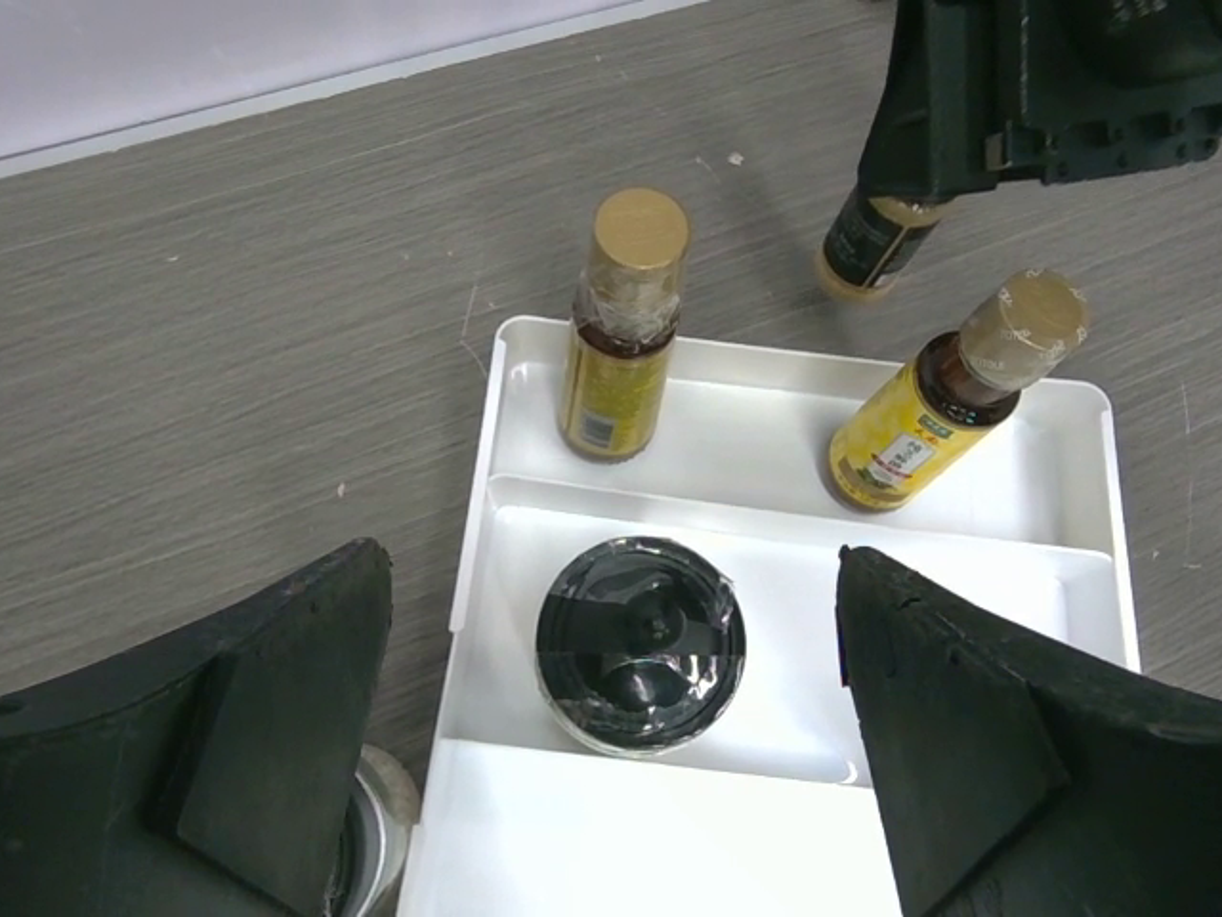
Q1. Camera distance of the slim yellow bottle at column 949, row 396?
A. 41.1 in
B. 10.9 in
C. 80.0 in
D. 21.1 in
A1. B.

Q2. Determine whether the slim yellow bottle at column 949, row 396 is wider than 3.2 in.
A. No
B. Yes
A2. A.

